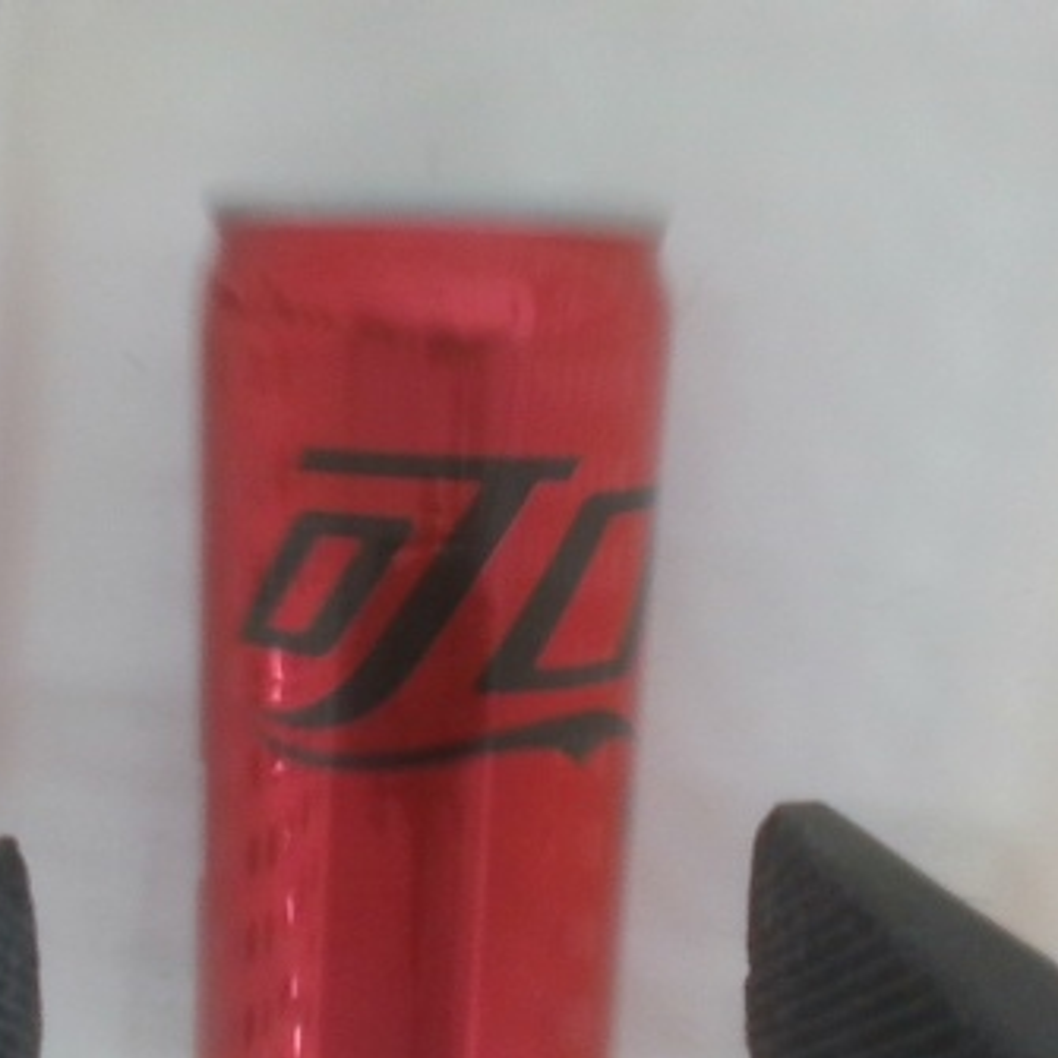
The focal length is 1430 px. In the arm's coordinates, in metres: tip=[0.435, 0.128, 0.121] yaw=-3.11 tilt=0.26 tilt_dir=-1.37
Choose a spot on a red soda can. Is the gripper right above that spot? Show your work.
Red soda can: at (431, 661)
Going straight down, the gripper lands at: (410, 792)
Gap right in the picture ≈ 0.002 m
Gap up in the picture ≈ 0.015 m
Picture right, in the arm's axes = (cos(yaw), sin(yaw)) = (cos(-3.11), sin(-3.11)) = (-1.000, -0.032)
Picture up, in the arm's axes = (-sin(yaw), cos(yaw)) = (0.032, -1.000)
Move = gap right * picture right + gap up * picture up = 0.002 * (-1.000, -0.032) + 0.015 * (0.032, -1.000) = (-0.002, -0.015) m
Goal = tip + move = (0.435, 0.128) + (-0.002, -0.015) = (0.433, 0.113) m
Length of the move = sqrt((-0.002)^2 + (-0.015)^2) = 0.015 m
Lined up (within 0.02 m)? 0.015 < 0.02, so yes
